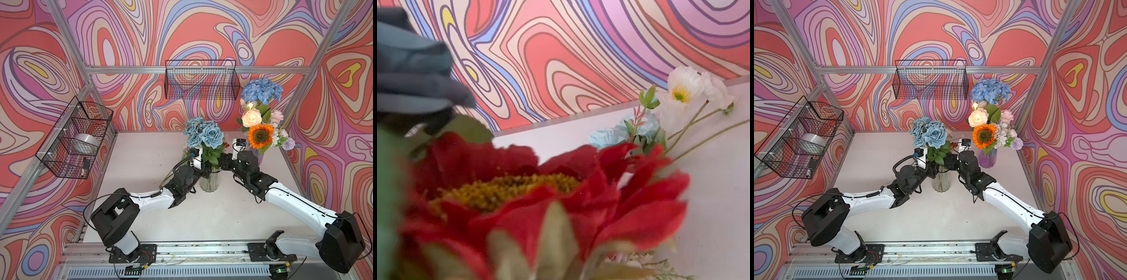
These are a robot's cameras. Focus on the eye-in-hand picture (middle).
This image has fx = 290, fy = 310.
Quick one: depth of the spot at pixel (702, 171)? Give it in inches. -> About 14.4 in
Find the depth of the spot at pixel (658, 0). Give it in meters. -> About 0.432 m
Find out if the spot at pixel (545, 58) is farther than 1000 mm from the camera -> No
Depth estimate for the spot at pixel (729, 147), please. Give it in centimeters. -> About 36.7 cm
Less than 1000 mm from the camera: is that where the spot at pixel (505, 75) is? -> Yes
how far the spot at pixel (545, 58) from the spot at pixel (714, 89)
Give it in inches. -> About 12.7 in
